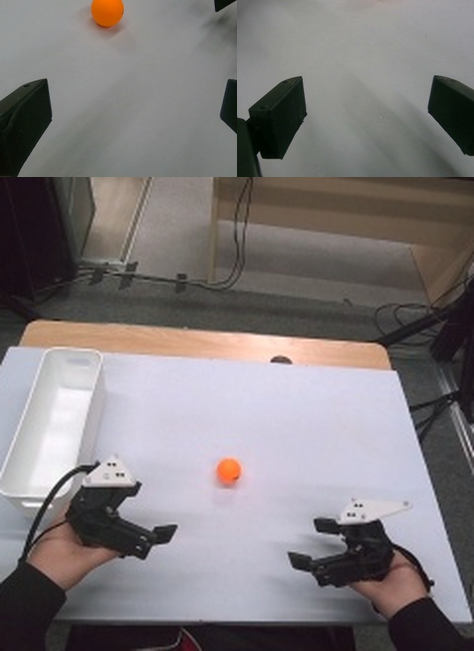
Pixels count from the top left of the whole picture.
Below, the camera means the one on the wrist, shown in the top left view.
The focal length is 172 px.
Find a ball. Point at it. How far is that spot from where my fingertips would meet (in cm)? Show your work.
Where the fingertips would meet: at (133, 92), depth ≈ 11.2 cm
Ball: at (107, 9), depth ≈ 19.7 cm
Ahead = object depth − fingertip depth = 19.7 − 11.2 = 8.5 cm
Right of the fingertips ≈ -2.1 cm
Down from the fingertips ≈ -9.1 cm
Total distance = √(ahead² + right² + down²) = √(8.5² + (-2.1)² + (-9.1)²) = 12.6 cm
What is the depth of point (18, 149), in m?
0.065
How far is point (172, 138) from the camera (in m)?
0.167
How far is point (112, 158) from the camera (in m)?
0.147
